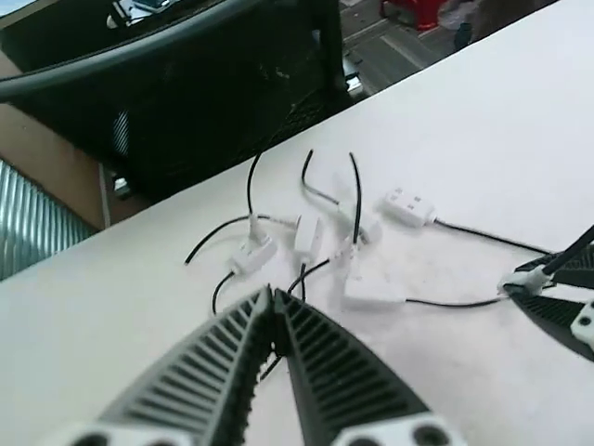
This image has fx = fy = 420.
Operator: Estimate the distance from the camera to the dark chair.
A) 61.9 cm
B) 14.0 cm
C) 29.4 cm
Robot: A
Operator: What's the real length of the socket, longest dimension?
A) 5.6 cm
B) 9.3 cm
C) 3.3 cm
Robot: A
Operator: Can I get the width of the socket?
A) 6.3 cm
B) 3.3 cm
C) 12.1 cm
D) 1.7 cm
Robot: B
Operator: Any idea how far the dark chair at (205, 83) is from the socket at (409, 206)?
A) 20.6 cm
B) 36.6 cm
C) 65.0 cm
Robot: B
